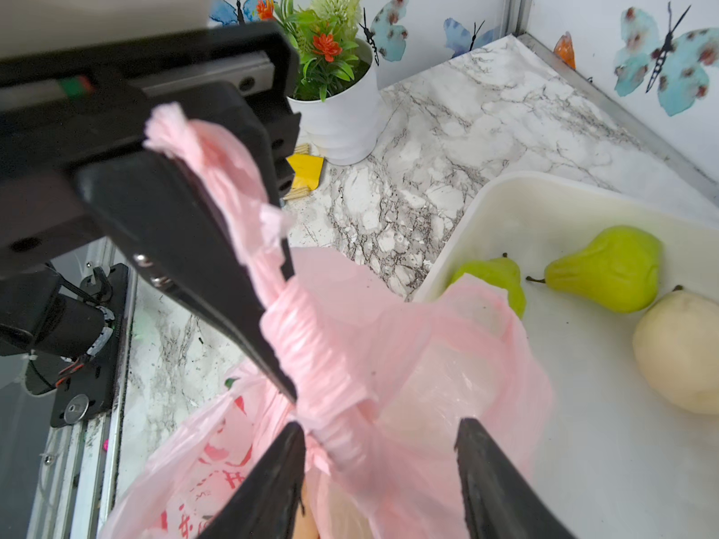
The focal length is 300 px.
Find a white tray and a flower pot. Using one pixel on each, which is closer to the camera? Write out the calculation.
White tray: at (642, 468), depth: about 24.0 cm
Flower pot: at (343, 122), depth: about 38.8 cm
Comparison: 24.0 < 38.8
Closer: white tray
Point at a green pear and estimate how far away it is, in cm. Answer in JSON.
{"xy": [610, 274], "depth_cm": 26.2}
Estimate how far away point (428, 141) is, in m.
0.45
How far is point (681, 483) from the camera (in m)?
0.23
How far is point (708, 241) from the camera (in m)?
0.25
